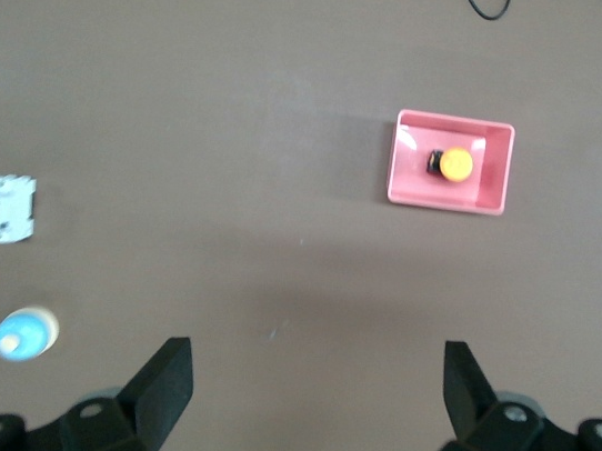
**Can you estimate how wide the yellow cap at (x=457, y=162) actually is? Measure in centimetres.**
~3.8 cm.

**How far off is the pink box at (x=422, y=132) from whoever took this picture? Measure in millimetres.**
~581 mm.

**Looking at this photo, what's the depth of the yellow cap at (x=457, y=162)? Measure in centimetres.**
~50.1 cm.

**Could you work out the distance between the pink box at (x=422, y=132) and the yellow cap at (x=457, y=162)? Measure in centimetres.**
~9.6 cm.

